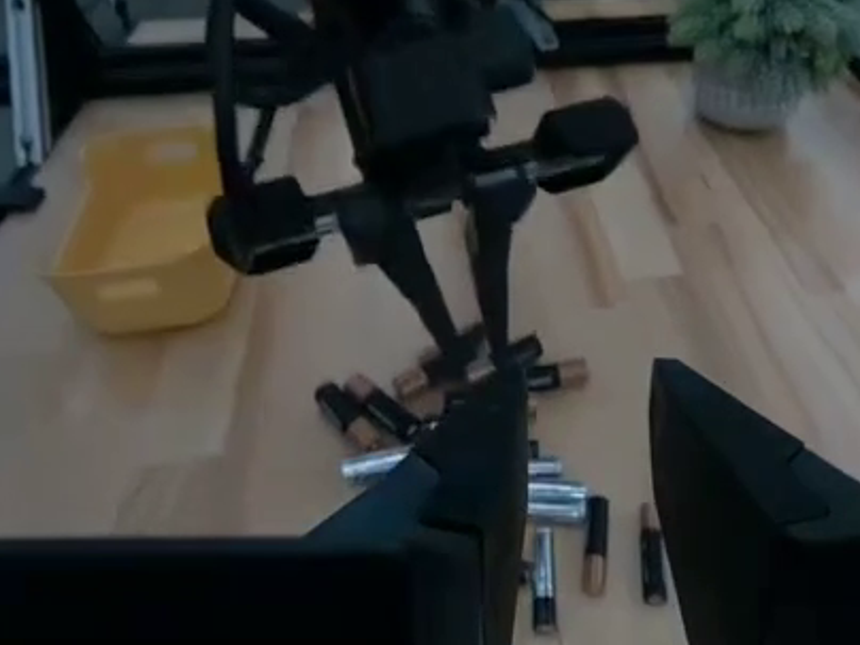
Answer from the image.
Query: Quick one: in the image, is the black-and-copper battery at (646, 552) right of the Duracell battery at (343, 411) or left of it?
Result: right
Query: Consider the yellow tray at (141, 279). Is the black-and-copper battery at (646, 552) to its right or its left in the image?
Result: right
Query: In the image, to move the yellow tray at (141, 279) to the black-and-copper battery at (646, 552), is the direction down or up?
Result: down
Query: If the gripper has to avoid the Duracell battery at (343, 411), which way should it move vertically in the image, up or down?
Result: up
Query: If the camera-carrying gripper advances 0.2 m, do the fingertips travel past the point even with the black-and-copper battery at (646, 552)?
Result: Yes
